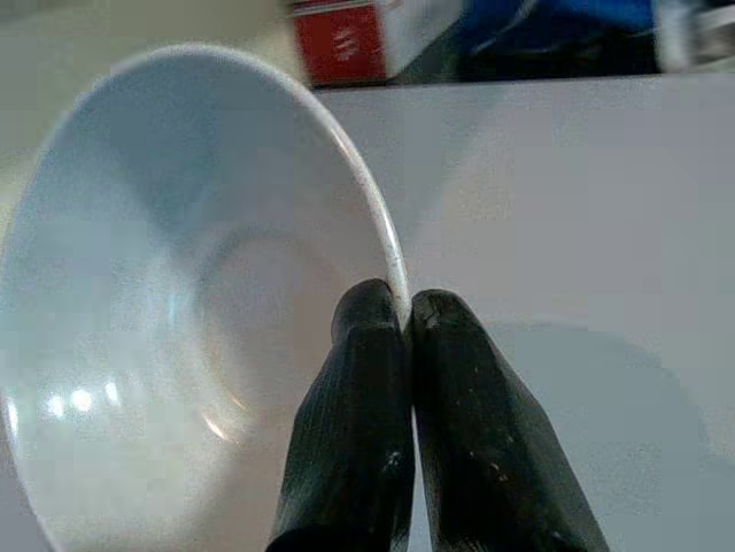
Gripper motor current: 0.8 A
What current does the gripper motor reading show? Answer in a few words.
0.8 A
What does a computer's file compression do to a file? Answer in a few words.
Makes it take less space
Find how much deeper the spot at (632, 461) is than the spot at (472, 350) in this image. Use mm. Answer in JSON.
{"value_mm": 124}
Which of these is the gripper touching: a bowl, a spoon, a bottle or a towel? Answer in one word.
Bowl
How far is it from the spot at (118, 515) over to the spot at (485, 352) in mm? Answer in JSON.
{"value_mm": 152}
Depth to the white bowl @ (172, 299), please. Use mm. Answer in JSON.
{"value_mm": 172}
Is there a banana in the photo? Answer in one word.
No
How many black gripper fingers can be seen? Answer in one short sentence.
There are two black gripper fingers.
